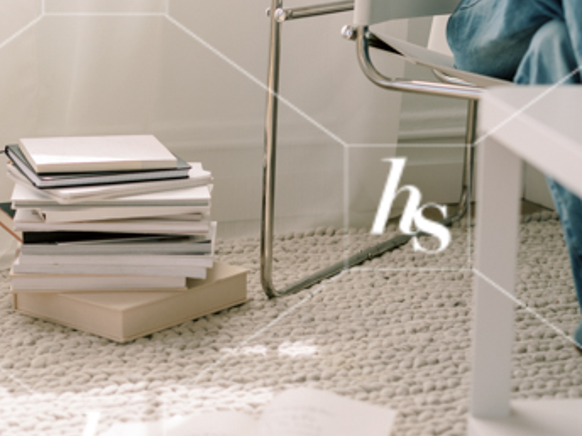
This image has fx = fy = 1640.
how long the white notebook in real life
Measure in m. Roughly is fine. -> 0.2 meters
Where along the depth axis is the chrome tubular leg located at (271,127), counting from the camera in m? Roughly is fine. -> 2.5 meters
